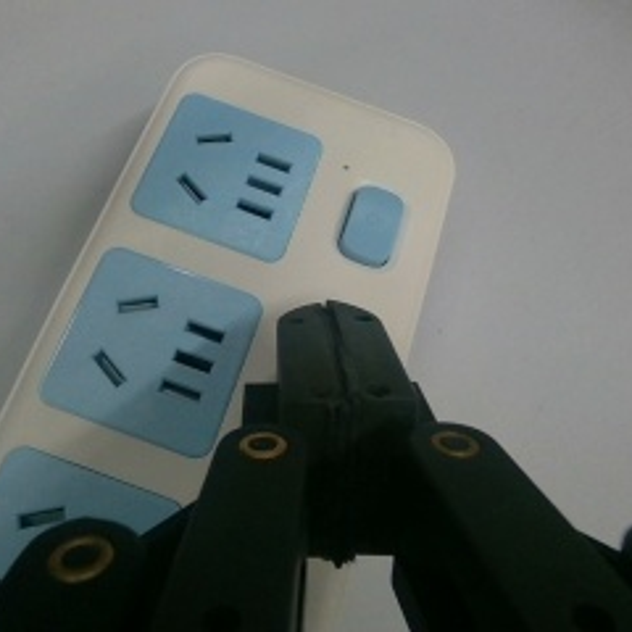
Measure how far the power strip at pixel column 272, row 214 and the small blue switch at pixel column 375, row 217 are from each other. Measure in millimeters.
Roughly 23 millimeters in a straight line.

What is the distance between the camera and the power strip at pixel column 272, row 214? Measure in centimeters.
The camera is 12.4 centimeters from the power strip at pixel column 272, row 214.

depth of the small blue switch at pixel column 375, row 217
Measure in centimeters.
12.7 centimeters or so.

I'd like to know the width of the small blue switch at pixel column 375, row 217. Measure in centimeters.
About 1.2 centimeters across.

